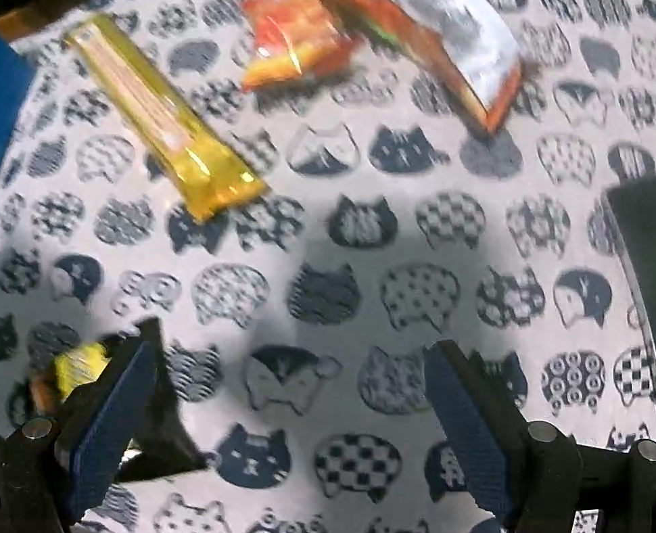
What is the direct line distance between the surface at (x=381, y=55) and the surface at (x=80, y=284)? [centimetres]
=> about 25 centimetres
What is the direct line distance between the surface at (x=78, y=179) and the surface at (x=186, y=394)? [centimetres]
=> about 17 centimetres
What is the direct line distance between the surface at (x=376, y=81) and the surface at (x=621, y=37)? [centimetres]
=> about 20 centimetres
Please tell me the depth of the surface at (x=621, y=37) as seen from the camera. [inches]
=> about 9 inches
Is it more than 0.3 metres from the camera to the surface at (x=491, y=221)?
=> no
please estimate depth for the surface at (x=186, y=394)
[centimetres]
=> about 21 centimetres
